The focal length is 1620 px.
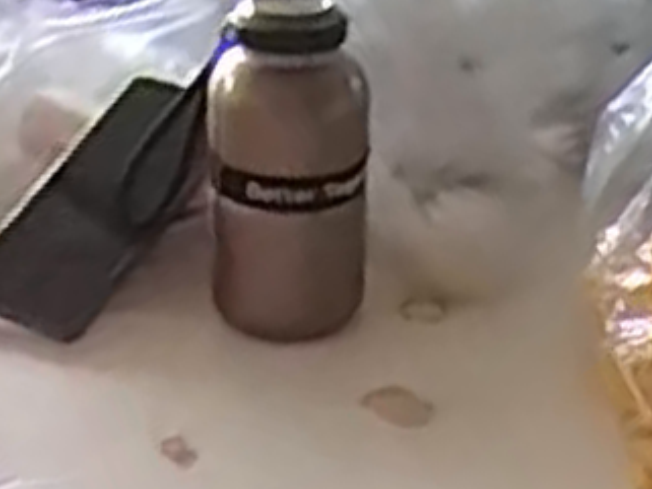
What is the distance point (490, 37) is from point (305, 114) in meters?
0.133

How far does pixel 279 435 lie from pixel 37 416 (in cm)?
10.7

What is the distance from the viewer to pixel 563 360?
727mm

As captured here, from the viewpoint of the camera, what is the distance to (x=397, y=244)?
31.23 inches

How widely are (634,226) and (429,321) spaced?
0.139 meters

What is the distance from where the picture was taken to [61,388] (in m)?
0.751

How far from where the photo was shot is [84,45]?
904mm

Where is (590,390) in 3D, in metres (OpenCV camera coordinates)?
(0.115, 0.064, 0.705)

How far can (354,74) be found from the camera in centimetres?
75.2

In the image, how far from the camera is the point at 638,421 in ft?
2.225

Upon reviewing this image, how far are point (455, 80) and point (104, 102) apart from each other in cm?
18.8

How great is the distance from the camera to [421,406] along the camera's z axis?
2.390 feet

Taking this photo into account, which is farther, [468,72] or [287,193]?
[468,72]

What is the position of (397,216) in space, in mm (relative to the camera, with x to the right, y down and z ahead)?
(35, -14, 797)

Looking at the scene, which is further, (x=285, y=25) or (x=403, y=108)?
(x=403, y=108)

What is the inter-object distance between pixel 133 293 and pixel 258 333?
67mm

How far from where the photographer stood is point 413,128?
84.4 cm

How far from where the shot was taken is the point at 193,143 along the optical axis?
0.789 metres

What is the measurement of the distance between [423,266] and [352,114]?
101 millimetres

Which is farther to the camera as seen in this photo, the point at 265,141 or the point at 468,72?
the point at 468,72

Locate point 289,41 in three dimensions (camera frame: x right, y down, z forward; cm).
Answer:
(-1.6, -9.1, 72.6)
